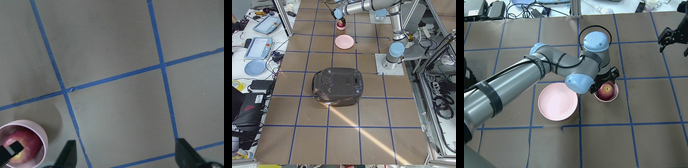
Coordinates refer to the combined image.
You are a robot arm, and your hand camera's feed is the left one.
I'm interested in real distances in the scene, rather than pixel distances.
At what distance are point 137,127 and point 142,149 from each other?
6.5cm

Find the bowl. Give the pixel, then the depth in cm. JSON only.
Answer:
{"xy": [35, 131], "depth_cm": 35.1}

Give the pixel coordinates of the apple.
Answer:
(23, 142)

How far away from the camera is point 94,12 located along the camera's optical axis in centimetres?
34.2

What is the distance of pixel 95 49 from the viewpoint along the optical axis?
0.360m

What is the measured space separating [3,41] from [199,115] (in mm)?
487

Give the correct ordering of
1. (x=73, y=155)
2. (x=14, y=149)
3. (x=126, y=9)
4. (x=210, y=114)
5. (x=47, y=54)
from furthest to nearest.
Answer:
(x=210, y=114) > (x=47, y=54) > (x=126, y=9) > (x=14, y=149) > (x=73, y=155)

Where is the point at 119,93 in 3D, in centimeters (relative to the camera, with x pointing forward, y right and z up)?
(38.3, 1.7, -2.0)

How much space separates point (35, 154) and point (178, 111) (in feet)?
1.152

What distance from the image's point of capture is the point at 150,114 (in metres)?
0.396

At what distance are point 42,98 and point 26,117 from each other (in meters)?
0.068

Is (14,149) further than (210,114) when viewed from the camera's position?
No

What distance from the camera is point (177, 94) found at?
383 millimetres

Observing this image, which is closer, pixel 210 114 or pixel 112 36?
pixel 112 36

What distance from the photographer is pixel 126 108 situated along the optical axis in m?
0.392

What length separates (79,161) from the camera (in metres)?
0.429

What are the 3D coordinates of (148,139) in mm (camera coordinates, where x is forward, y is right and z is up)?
(412, 91, -139)

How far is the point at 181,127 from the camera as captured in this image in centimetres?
40.4

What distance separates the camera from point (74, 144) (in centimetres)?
13.8
